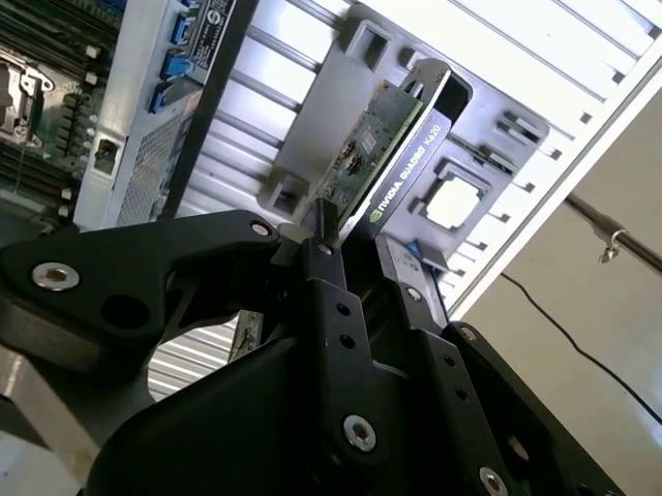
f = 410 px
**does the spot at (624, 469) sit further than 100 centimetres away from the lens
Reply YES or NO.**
YES.

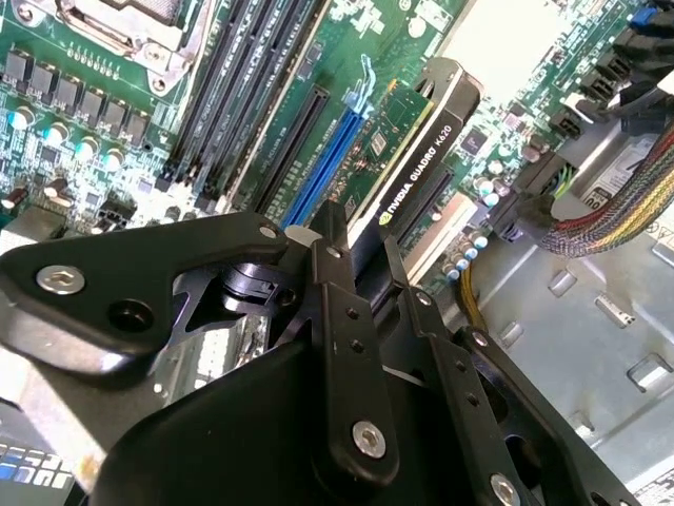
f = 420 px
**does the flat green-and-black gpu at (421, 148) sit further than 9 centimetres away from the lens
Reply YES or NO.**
YES.

